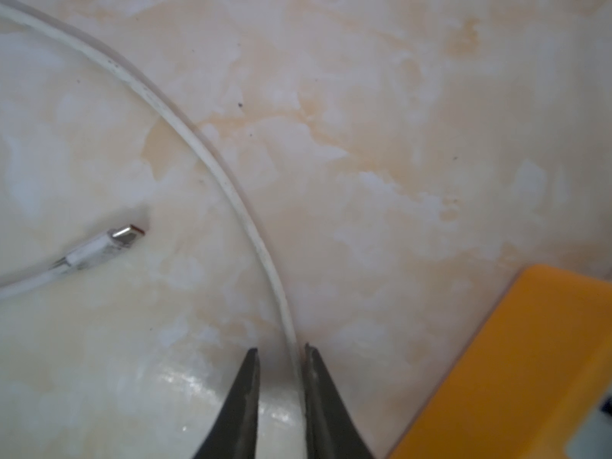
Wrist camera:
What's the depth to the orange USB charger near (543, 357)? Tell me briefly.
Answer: The distance from the camera to the orange USB charger near (543, 357) is 0.083m.
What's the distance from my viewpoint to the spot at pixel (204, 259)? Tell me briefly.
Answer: From where the picture was taken, the spot at pixel (204, 259) is about 0.090m away.
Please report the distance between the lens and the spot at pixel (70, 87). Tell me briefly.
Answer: From where the picture was taken, the spot at pixel (70, 87) is about 0.080m away.
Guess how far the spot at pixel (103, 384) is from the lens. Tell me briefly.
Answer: The spot at pixel (103, 384) sits 0.090m from the camera.
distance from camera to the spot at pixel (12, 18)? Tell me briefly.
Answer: The z-distance from the camera to the spot at pixel (12, 18) is 0.075m.
